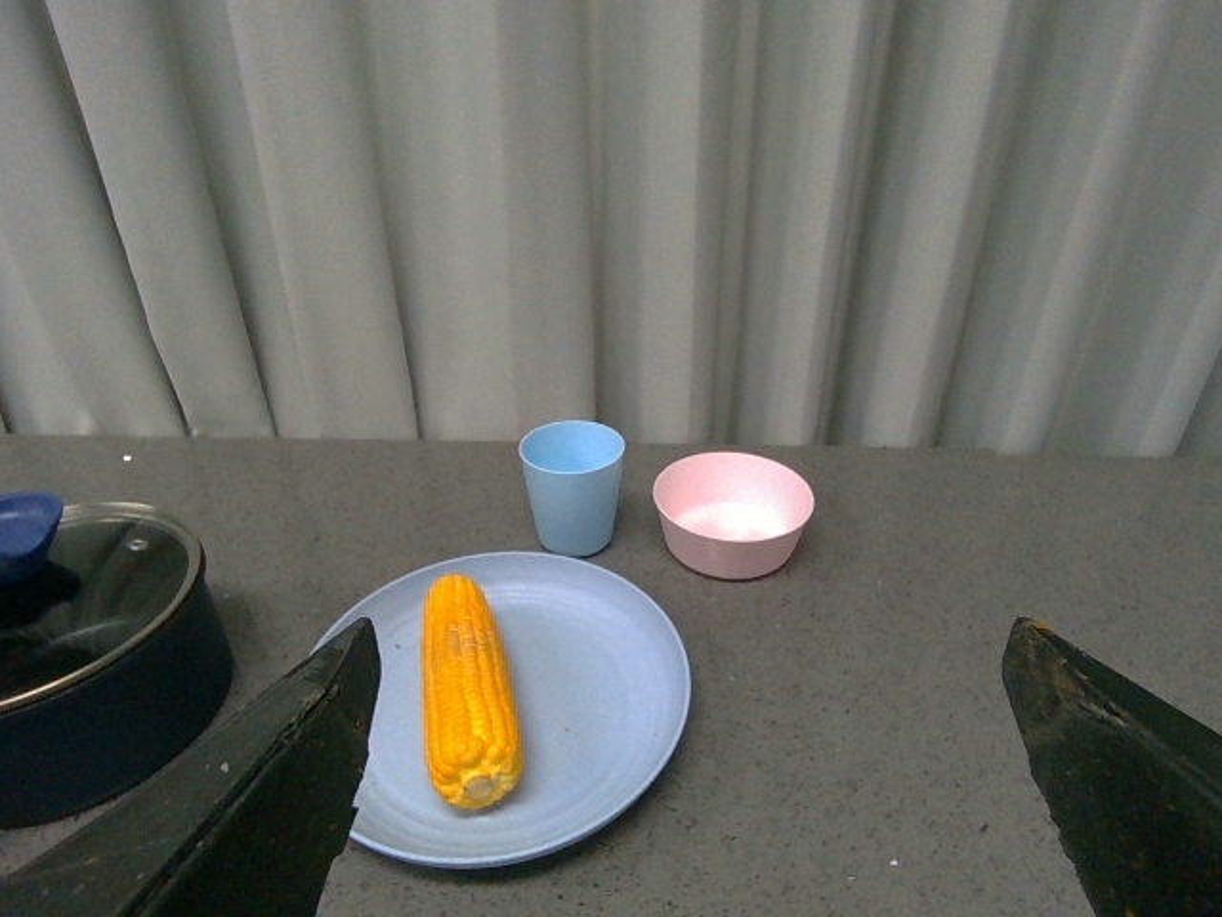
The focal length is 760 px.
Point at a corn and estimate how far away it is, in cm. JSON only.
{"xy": [468, 690], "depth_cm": 39.5}
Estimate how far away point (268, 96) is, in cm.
56.6
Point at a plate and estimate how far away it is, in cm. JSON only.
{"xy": [594, 690], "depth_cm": 45.4}
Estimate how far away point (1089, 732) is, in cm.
8.3
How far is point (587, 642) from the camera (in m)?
0.489
